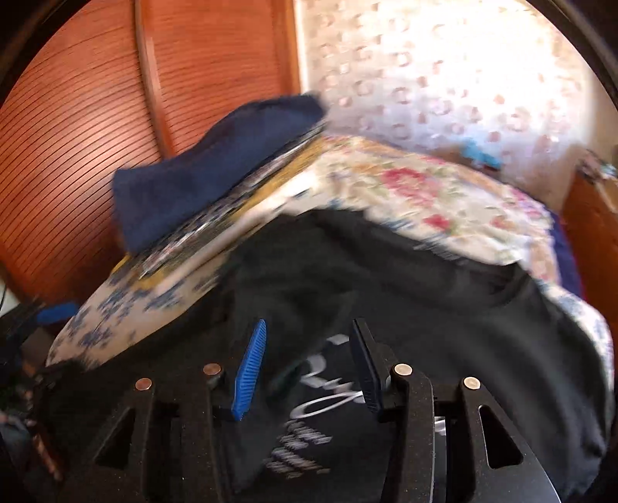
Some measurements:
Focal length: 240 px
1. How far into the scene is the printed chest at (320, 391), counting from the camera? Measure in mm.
124 millimetres
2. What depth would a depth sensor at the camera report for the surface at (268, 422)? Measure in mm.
112 millimetres
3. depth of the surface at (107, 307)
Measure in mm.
200 millimetres
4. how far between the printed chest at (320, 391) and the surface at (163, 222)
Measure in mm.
179 millimetres
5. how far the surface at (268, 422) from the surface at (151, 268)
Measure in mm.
165 millimetres
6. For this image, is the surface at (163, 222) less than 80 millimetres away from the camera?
no
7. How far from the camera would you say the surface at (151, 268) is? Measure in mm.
187 millimetres
